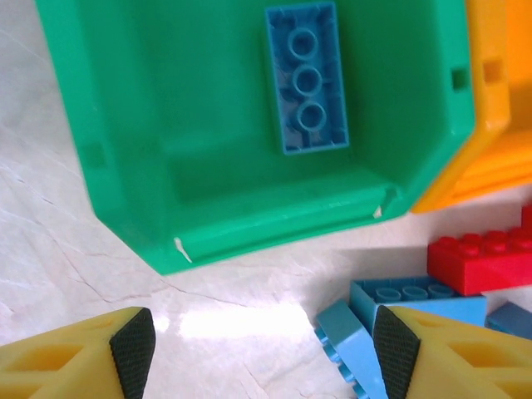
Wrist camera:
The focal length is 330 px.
Suppose the image is cut down the middle and the two halves trade places. Would the part of the green bin at (125, 207) then sit in the left-hand half? No.
If this photo were printed on thin paper and held up to a light, would the red brick at (485, 262) look to the left or right of the blue brick at (345, 344) when seen from the back? Left.
If this picture were rotated 180 degrees, would the blue brick at (345, 344) end up to the right or left of the red brick at (485, 262)? Right.
